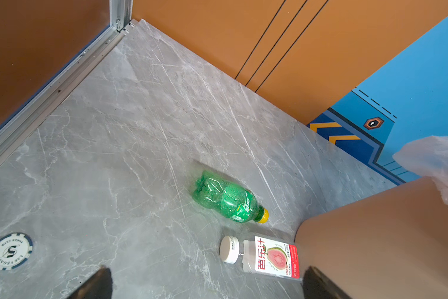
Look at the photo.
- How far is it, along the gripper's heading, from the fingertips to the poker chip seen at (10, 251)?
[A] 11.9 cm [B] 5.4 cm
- A
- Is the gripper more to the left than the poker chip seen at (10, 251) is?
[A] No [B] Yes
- A
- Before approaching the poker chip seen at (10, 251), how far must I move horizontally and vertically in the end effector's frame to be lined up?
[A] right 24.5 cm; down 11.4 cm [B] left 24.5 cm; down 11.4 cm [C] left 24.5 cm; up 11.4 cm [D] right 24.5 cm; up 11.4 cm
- B
